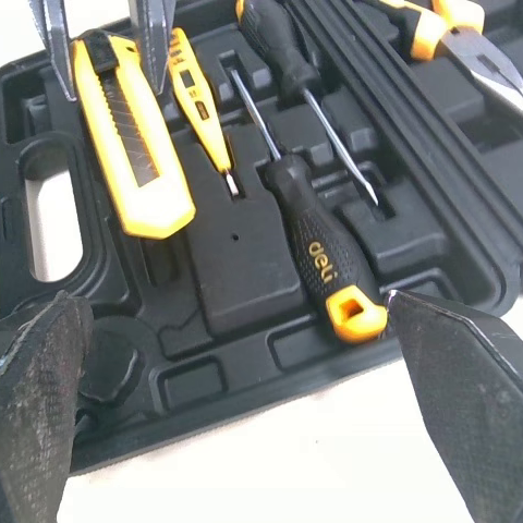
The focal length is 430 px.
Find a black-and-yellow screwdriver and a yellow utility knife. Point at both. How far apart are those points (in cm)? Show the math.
Black-and-yellow screwdriver: pixel (332, 264), depth ≈ 16.2 cm
Yellow utility knife: pixel (143, 173), depth ≈ 15.4 cm
Offset across the image ≈ 7.8 cm
Depth offset = 16.2 - 15.4 = 0.8 cm
Straight-line distance = √(offset across the image² + depth offset²) = √(7.8² + 0.8²) = 7.8 cm
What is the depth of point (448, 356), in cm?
7.4
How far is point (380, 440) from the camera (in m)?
0.15
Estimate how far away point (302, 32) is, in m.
0.23
